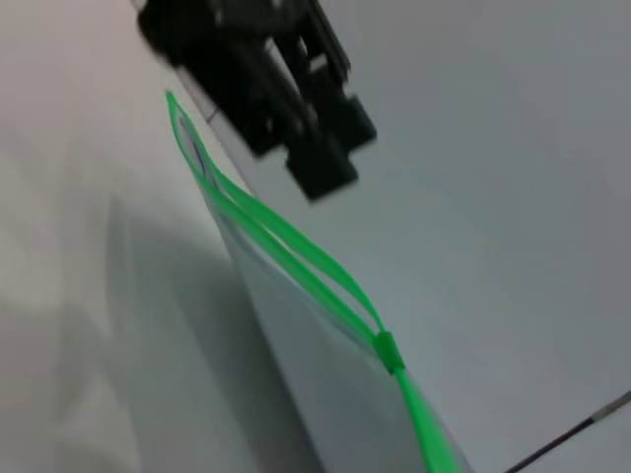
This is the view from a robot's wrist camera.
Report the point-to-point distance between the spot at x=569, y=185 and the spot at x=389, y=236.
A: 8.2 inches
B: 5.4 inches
B: 5.4 inches

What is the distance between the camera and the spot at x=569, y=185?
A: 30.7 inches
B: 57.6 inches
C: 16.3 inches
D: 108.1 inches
C: 16.3 inches

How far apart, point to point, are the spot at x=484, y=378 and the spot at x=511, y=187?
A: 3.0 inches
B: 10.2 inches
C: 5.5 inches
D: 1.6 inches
C: 5.5 inches

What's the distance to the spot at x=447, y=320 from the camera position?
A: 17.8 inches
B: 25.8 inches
A: 17.8 inches

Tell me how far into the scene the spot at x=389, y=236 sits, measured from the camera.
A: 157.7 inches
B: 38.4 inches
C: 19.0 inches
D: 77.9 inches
C: 19.0 inches

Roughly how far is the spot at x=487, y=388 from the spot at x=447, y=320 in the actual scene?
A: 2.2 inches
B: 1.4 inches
A: 2.2 inches

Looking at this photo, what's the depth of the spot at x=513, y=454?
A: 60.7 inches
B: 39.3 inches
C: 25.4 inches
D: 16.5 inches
D: 16.5 inches

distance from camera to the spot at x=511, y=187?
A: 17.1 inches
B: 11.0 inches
A: 17.1 inches

